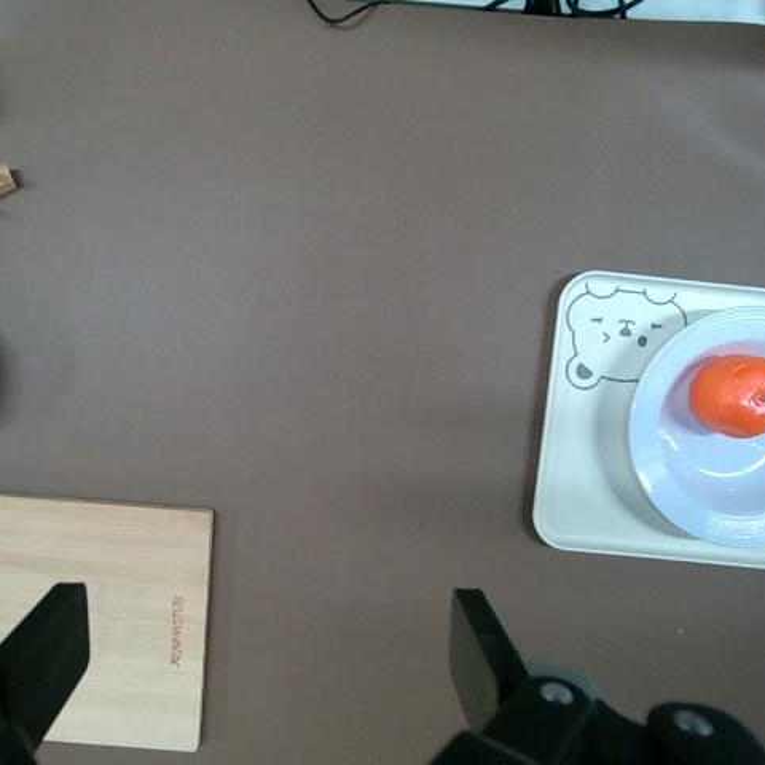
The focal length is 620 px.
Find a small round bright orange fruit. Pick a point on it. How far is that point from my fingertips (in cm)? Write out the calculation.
Where the fingertips would meet: pixel (270, 622), depth ≈ 16.4 cm
Small round bright orange fruit: pixel (741, 394), depth ≈ 53.3 cm
Ahead = object depth - fingertip depth = 53.3 - 16.4 = 36.9 cm
Right of the fingertips ≈ 38.7 cm
Down from the fingertips ≈ -5.8 cm
Total distance = sqrt(ahead^2 + right^2 + down^2) = sqrt(36.9^2 + 38.7^2 + (-5.8)^2) = 53.8 cm
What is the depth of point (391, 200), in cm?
58.6
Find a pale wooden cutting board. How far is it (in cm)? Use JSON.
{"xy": [139, 557], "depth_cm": 58.9}
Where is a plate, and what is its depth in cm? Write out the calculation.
Location: (738, 493)
Edges: (721, 311), (721, 544)
Apparent size = 544 - 311 = 233 px
Physical size ≈ 22.4 cm
Distance from the camera = focal length * physical size / apparent size = 620 * 22.4 / 233 = 59.6 cm
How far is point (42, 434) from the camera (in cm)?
59.7
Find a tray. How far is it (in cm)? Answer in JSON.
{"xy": [593, 509], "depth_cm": 59.4}
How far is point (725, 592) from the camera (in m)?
0.601
